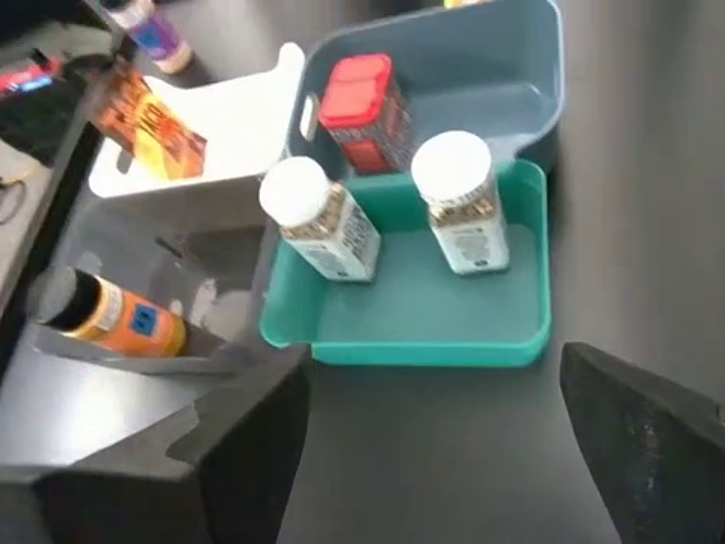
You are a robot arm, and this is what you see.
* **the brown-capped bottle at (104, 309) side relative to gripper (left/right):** Left
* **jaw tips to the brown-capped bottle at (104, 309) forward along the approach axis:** 22.4 cm
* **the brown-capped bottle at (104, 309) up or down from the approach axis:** Down
